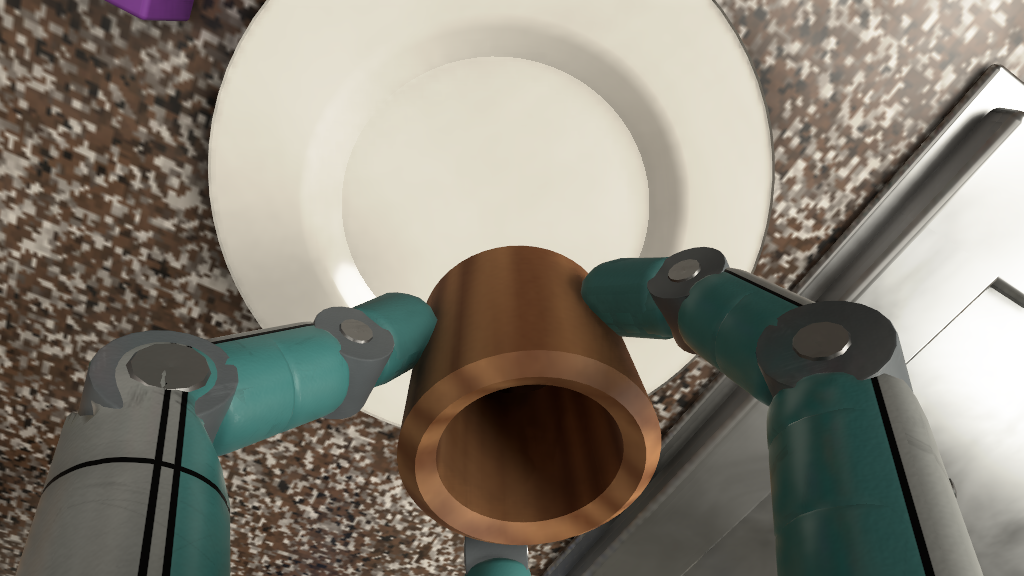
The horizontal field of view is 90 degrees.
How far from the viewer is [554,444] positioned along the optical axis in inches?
5.38

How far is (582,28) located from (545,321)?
136mm

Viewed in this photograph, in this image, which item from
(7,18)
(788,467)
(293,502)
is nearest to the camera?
(788,467)

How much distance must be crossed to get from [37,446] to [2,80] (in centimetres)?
20.4

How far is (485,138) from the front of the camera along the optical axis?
217mm

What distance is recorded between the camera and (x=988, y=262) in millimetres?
237

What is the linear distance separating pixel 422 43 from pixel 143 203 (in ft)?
0.483

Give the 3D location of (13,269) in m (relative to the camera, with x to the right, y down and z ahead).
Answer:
(-0.236, -0.009, 0.241)

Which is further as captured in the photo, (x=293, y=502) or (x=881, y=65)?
(x=293, y=502)

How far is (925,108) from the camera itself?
0.224 meters

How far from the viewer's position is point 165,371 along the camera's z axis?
6.9cm

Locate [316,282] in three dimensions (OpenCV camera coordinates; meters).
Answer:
(-0.090, -0.003, 0.234)

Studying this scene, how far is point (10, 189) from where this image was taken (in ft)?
0.736

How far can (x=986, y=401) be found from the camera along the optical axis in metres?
0.294

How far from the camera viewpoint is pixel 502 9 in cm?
18.7

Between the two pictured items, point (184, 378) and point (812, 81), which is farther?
point (812, 81)

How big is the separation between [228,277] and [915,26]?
1.055 feet

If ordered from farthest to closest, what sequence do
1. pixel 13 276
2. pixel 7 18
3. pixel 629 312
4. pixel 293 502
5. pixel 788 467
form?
pixel 293 502 → pixel 13 276 → pixel 7 18 → pixel 629 312 → pixel 788 467

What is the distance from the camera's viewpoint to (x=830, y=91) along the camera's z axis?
219 millimetres

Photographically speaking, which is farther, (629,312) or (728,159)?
(728,159)

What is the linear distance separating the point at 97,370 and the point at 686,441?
292 mm

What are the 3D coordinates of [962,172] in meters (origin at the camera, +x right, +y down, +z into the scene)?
(0.194, -0.050, 0.219)

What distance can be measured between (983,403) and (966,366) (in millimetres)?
34
